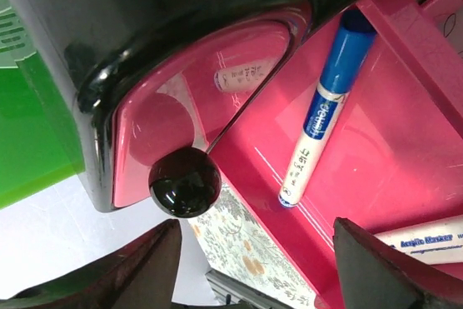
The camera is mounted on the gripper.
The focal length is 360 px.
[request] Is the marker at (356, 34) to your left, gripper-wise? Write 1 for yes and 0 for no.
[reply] 0
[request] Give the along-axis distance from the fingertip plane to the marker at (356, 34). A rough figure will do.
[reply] 4cm
